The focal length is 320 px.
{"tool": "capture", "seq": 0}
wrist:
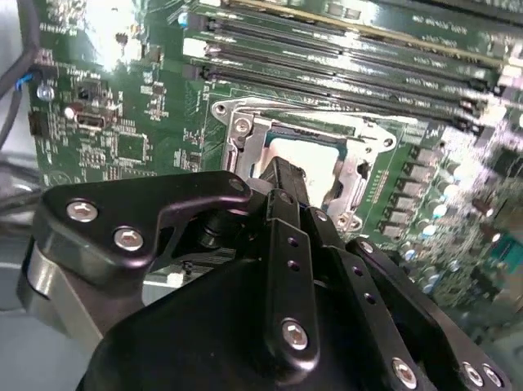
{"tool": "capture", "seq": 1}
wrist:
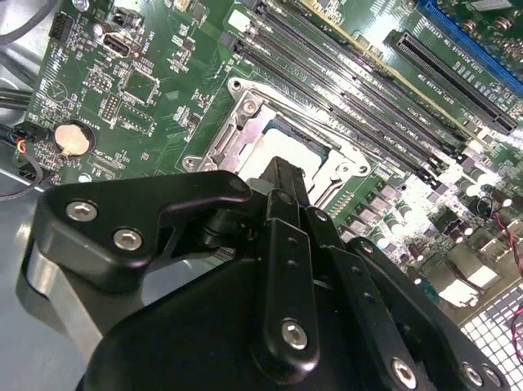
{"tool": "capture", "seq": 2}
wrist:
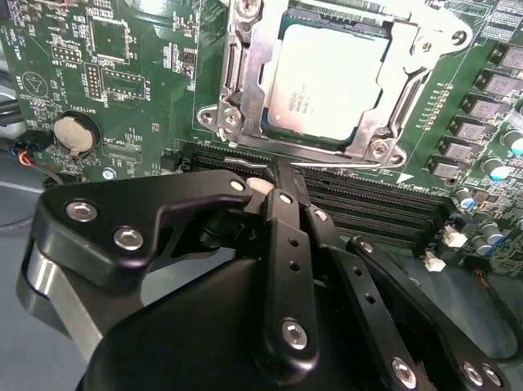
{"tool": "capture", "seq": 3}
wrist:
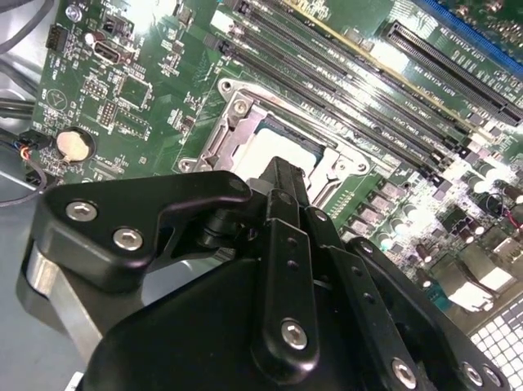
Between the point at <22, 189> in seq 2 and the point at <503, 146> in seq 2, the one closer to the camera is the point at <503, 146> in seq 2.
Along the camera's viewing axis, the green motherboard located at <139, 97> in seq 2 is 15.4 centimetres out.
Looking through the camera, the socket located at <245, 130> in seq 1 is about 18.8 centimetres away.
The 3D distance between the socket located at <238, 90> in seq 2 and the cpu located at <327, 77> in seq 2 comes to 3.8 centimetres.
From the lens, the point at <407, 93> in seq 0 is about 16.7 centimetres away.
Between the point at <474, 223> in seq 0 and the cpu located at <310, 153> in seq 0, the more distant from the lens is the point at <474, 223> in seq 0.
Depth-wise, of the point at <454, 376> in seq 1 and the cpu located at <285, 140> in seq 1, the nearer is the point at <454, 376> in seq 1.
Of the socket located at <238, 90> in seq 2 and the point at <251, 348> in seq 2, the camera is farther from the socket located at <238, 90> in seq 2.
